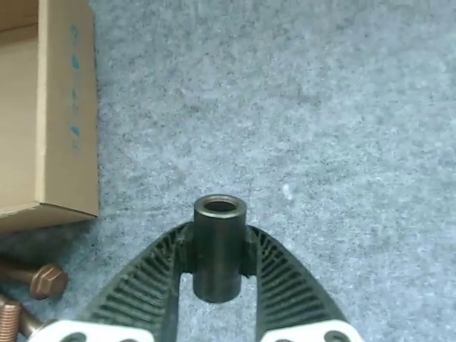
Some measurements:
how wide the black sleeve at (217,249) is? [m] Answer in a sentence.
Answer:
The width across the black sleeve at (217,249) works out to 0.018 metres.
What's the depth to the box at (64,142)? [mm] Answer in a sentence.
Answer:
The z-distance from the camera to the box at (64,142) is 169 millimetres.
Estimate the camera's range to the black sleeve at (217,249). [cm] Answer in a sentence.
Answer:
Seen from the camera, the black sleeve at (217,249) lies at a depth of 10.9 centimetres.
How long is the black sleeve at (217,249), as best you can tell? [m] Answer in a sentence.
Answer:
The true length of the black sleeve at (217,249), not its pixel size, is 0.039 metres.
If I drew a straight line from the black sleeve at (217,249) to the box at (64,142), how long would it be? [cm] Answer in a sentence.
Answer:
The Euclidean distance from the black sleeve at (217,249) to the box at (64,142) measures 11.1 centimetres.
